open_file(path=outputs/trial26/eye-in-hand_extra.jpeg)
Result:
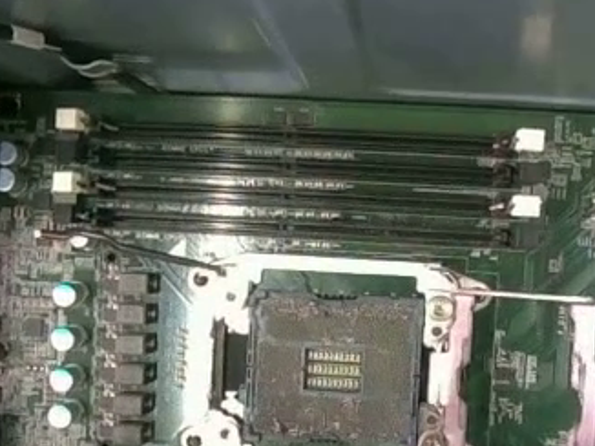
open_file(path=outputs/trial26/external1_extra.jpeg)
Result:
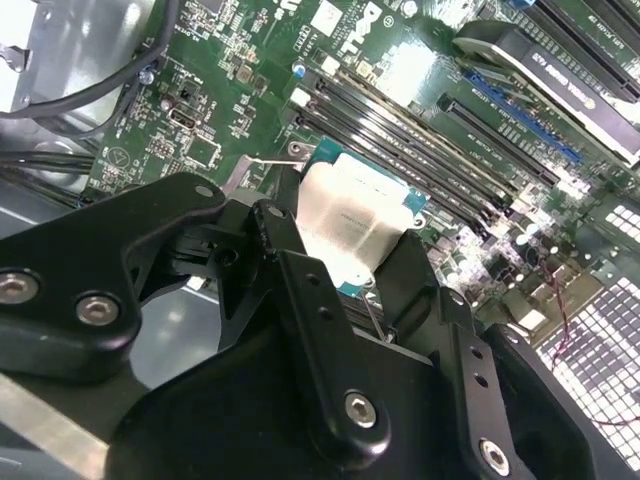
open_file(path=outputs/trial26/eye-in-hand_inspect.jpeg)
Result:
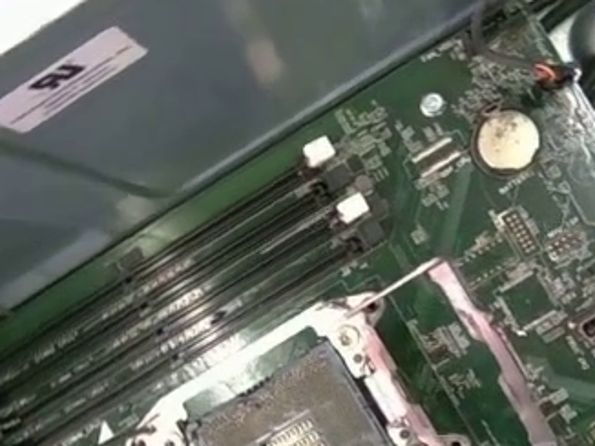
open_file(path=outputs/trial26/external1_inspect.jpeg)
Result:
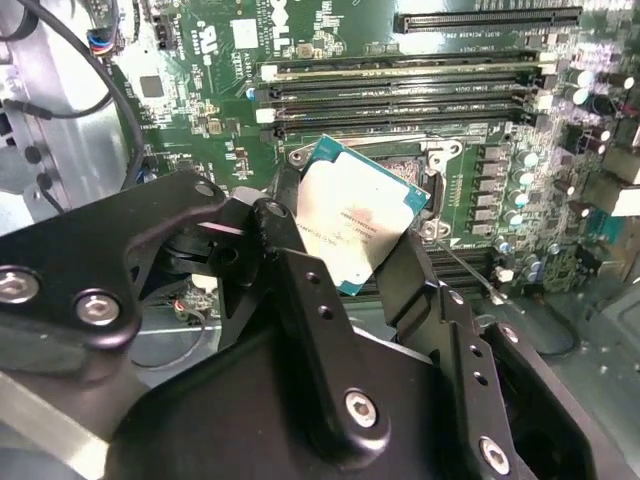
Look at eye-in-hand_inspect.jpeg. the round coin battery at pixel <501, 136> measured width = 2.3 cm
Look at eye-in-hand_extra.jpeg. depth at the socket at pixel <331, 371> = 24.7 cm
